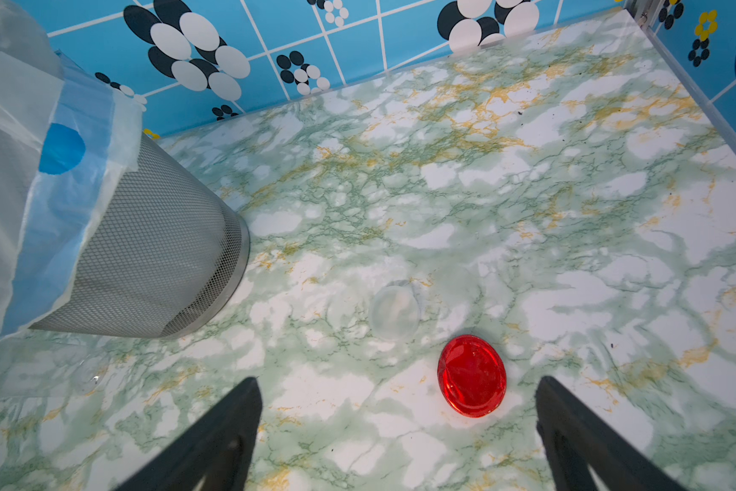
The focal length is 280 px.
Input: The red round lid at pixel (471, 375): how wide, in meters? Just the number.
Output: 0.061
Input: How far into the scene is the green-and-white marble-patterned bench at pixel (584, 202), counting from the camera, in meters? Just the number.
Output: 0.322
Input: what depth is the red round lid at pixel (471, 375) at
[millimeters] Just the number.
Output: 263
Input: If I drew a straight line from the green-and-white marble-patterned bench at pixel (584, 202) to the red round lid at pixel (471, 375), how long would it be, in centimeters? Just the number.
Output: 21.9
